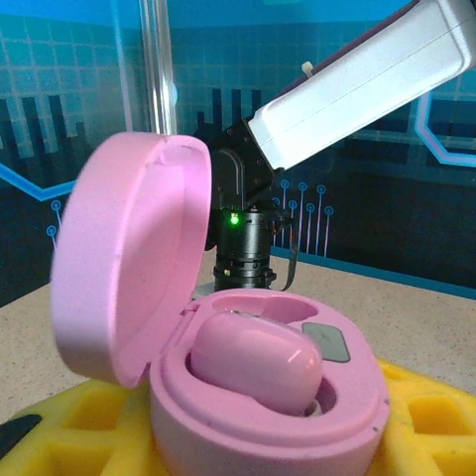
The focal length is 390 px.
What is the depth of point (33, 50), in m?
0.56
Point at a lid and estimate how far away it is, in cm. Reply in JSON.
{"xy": [100, 311], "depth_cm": 5.6}
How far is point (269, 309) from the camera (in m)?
0.10
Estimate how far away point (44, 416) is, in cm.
6.7
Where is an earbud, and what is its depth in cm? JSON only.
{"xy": [257, 357], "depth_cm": 6.3}
